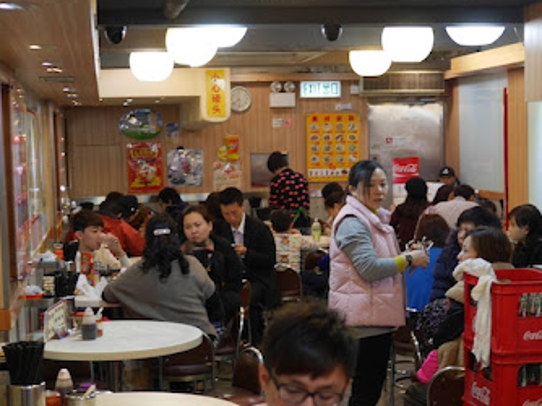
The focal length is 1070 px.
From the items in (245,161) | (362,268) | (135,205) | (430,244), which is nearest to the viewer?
(362,268)

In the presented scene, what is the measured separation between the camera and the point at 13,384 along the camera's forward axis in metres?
3.85

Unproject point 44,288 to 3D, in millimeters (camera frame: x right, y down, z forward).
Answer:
(-1463, 551, 6890)

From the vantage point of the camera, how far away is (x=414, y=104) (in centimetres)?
1550

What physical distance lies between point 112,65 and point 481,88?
15.7 feet

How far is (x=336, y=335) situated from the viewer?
8.25 feet

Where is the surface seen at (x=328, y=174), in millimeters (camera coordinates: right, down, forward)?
(828, -405, 15367)

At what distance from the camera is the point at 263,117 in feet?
50.3

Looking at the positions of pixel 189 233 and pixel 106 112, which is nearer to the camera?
pixel 189 233

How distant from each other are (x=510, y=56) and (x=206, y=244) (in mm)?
5475

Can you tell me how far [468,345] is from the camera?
17.5 feet

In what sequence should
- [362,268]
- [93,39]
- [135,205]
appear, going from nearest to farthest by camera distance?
[93,39] < [362,268] < [135,205]

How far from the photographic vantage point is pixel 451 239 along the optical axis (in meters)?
6.79

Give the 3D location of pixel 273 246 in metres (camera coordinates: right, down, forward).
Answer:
(0.02, 0.36, 9.01)

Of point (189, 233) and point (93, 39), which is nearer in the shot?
point (93, 39)

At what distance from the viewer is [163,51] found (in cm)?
1000

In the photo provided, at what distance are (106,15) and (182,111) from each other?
27.7 ft

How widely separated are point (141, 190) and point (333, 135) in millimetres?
2861

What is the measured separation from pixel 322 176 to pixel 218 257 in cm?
777

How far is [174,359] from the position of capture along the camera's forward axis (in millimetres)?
6471

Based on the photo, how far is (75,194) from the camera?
15.5 metres

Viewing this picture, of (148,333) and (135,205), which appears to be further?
(135,205)

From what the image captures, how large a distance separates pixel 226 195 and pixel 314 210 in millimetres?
5991
